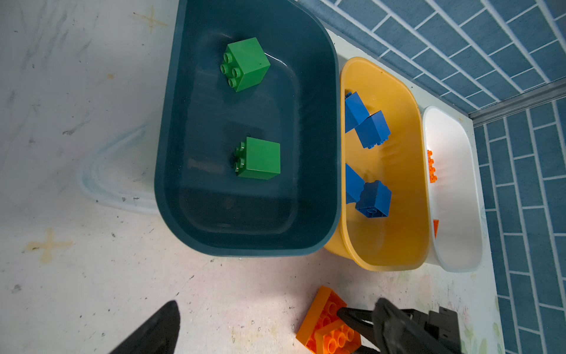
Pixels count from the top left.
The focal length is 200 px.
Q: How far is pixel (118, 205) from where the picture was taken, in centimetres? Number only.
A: 17
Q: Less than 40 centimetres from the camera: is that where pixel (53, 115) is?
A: yes
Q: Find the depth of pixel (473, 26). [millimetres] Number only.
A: 359
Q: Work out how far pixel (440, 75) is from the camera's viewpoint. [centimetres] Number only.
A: 47
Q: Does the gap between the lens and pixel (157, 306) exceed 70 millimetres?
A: yes
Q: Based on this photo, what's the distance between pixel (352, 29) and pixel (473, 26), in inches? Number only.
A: 8
